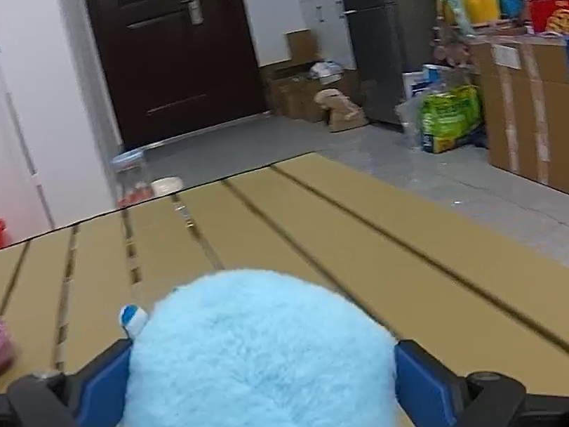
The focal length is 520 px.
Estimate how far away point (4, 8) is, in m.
1.453
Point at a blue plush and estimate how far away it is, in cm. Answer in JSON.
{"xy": [258, 393], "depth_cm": 10.9}
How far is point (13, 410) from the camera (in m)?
0.081
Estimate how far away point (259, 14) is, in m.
3.875
